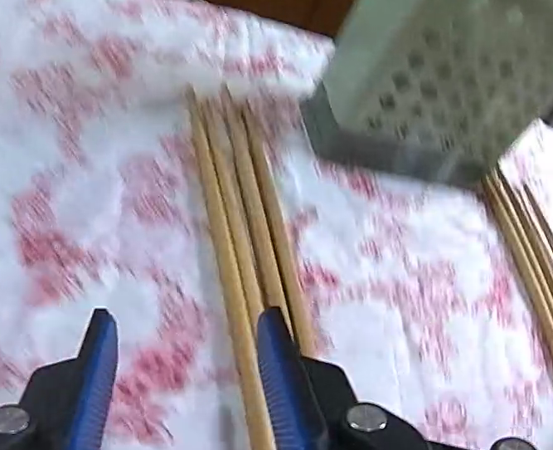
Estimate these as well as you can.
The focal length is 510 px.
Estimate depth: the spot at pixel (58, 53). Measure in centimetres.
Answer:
24.6 cm, roughly.
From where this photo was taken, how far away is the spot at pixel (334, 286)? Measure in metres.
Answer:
Maybe 0.220 m.
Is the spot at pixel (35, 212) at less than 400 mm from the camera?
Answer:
yes
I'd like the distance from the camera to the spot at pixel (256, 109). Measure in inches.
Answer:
I'd estimate 11.1 in.
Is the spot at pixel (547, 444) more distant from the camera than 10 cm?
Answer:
yes
